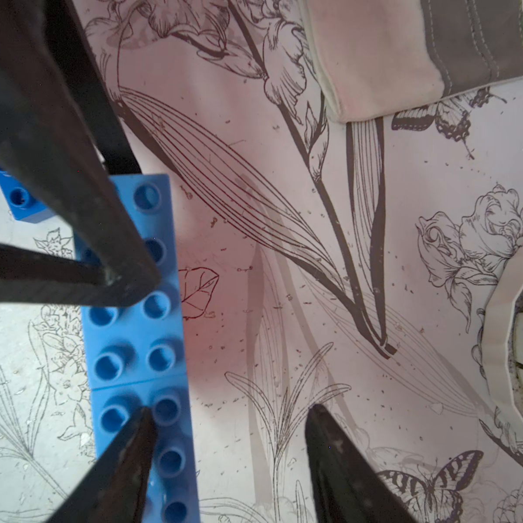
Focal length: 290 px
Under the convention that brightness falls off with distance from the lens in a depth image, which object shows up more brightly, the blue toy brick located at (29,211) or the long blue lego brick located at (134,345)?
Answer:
The long blue lego brick.
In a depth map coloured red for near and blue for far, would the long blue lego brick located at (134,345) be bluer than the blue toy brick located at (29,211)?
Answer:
No.
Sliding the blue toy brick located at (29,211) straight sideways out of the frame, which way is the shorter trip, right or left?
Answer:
Left.
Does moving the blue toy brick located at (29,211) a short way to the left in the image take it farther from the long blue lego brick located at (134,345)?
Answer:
Yes.
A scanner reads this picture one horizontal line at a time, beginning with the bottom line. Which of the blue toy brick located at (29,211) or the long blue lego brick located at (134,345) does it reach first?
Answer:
The long blue lego brick.
